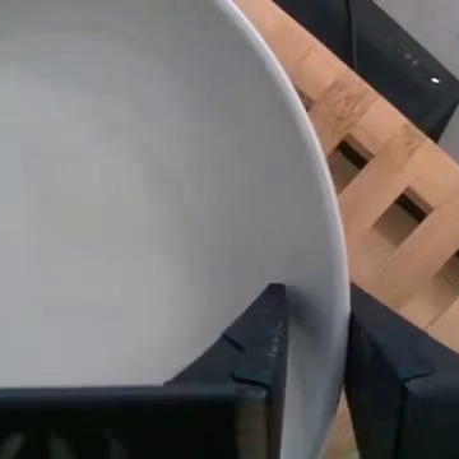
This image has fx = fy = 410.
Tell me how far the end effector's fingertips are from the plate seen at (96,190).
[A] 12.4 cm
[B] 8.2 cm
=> B
